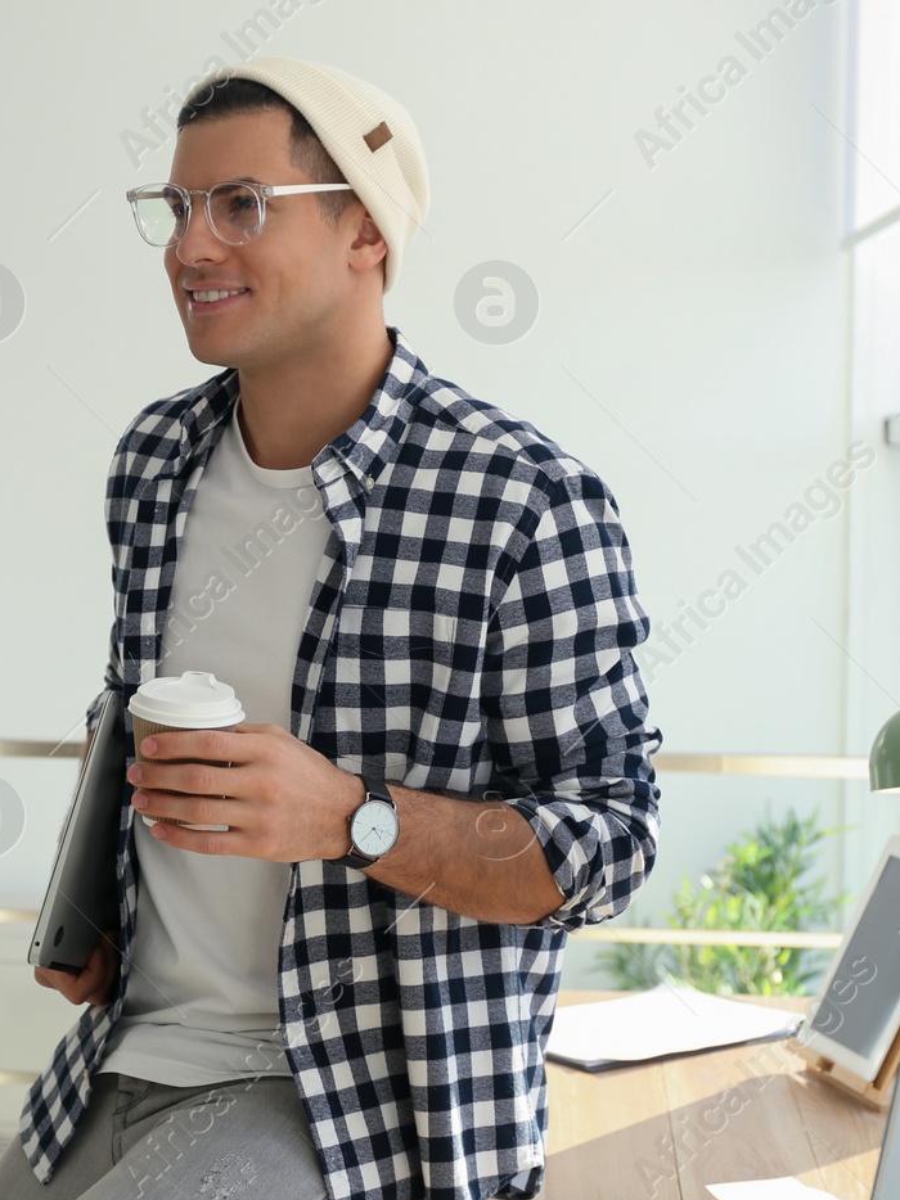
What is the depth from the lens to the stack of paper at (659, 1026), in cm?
199.9
